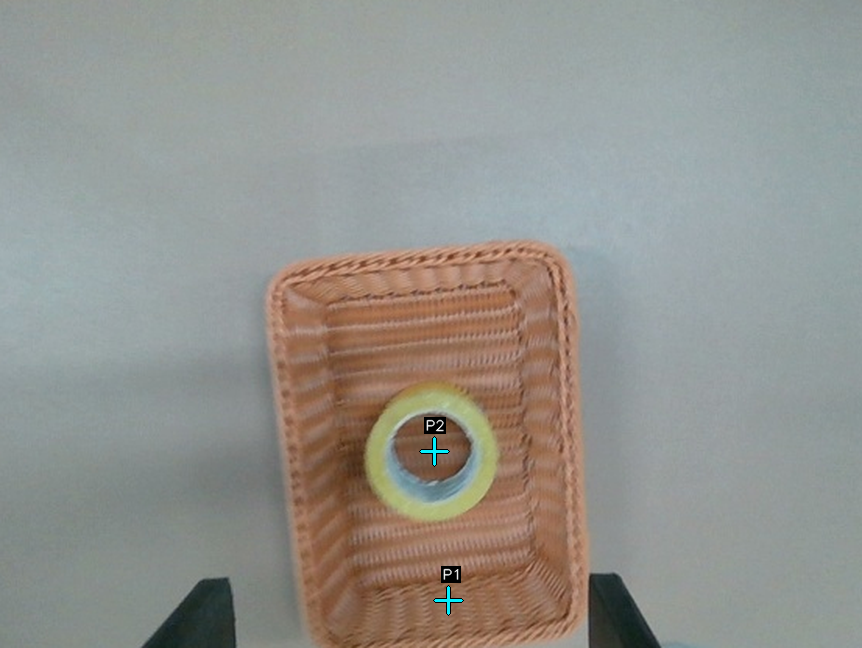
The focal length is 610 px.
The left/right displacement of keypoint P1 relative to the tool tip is 0.011 m to the right.
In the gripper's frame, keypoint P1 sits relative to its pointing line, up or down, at 0.200 m down.
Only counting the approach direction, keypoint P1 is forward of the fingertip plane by 0.370 m.
